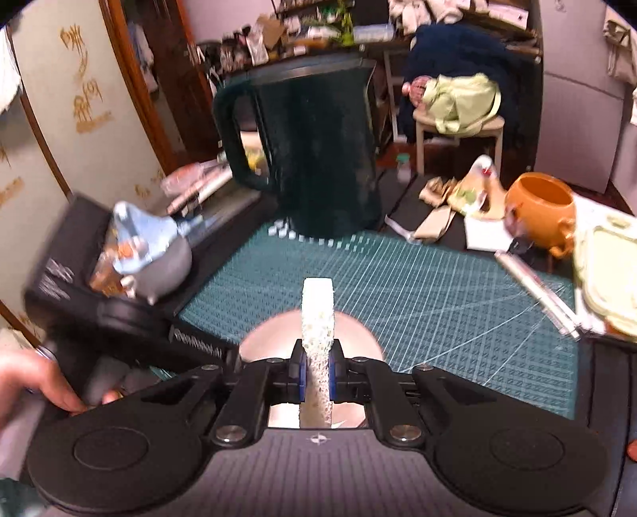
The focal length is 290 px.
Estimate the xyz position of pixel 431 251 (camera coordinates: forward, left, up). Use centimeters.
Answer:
(34.8, -13.9, 3.2)

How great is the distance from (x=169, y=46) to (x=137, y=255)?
8.575 ft

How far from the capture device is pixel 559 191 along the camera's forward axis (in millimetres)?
290

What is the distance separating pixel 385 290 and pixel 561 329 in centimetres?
20.5

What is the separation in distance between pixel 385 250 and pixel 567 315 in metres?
0.239

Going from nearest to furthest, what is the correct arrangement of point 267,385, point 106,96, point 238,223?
point 267,385 < point 238,223 < point 106,96

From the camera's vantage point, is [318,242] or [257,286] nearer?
[257,286]

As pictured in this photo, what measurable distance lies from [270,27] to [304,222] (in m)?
1.892

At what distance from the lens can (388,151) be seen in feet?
5.671

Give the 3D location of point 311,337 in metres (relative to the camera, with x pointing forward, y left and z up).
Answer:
(0.123, 0.003, -0.025)

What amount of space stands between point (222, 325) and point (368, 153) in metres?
0.277

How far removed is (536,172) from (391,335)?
161.8cm

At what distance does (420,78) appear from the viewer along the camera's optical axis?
92.2cm

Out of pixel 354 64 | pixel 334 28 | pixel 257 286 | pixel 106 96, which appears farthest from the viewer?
pixel 334 28

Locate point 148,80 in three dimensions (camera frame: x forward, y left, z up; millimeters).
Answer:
(2058, 1672, 1930)

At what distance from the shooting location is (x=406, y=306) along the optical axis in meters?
0.300

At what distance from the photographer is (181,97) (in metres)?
2.108

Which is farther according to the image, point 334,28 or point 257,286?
point 334,28

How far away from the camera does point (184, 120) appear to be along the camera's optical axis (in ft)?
7.661

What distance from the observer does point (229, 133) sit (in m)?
0.349

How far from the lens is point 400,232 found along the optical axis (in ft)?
1.275

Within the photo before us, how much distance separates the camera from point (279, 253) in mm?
401

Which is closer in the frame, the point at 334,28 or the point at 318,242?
the point at 318,242
